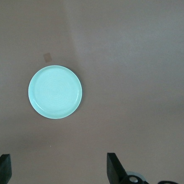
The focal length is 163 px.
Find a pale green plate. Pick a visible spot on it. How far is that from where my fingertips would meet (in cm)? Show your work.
Where the fingertips would meet: pixel (59, 156), depth ~ 16.4 cm
Pale green plate: pixel (55, 92), depth ~ 57.4 cm
Ahead = object depth - fingertip depth = 57.4 - 16.4 = 41.0 cm
Right of the fingertips ~ -4.1 cm
Down from the fingertips ~ -7.2 cm
Distance = sqrt(ahead**2 + right**2 + down**2) = sqrt(41.0**2 + (-4.1)**2 + (-7.2)**2) = 41.8 cm
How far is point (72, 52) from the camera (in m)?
0.561
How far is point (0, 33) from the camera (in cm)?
55.2
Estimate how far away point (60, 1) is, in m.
0.543
